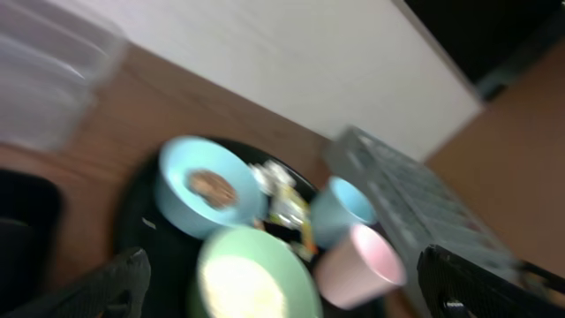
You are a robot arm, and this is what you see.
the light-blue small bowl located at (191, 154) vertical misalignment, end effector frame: 7.4cm down
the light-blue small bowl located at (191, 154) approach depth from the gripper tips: 24.1cm
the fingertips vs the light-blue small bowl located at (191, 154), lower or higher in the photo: lower
